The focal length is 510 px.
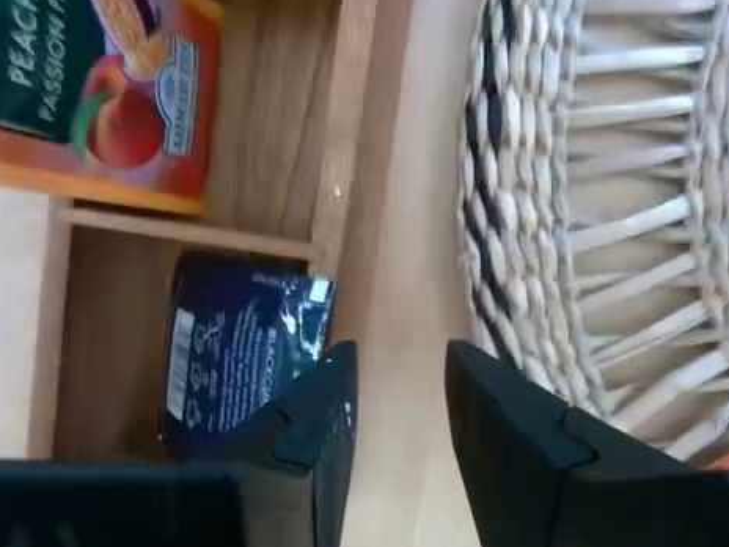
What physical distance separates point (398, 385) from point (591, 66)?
10.5 centimetres

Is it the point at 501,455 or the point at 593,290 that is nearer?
the point at 501,455

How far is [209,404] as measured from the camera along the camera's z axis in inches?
4.96

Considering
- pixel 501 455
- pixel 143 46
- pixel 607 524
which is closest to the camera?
pixel 607 524

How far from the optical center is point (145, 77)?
132 millimetres

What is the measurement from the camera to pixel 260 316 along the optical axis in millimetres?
123

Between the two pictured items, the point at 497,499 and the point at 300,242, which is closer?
the point at 497,499

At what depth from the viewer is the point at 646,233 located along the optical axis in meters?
0.139

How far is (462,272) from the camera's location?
148 mm

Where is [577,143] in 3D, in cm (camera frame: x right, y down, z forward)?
(6.0, -3.6, 14.4)

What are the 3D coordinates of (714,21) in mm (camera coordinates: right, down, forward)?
(94, -68, 138)

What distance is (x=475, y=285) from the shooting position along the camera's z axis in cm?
14.6

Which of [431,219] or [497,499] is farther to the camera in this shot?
[431,219]

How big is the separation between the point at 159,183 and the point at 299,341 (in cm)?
6.2

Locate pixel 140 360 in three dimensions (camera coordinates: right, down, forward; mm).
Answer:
(-75, 29, 168)

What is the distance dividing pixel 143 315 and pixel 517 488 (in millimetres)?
136

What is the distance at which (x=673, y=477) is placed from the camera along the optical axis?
0.143 feet

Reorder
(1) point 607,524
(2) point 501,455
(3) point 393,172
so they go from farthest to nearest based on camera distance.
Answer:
(3) point 393,172 → (2) point 501,455 → (1) point 607,524

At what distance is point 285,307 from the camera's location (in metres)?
0.121

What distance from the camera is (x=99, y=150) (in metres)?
0.122

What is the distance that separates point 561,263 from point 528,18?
0.229ft

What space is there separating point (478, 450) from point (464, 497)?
2.69 inches

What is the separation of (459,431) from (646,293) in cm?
7.5
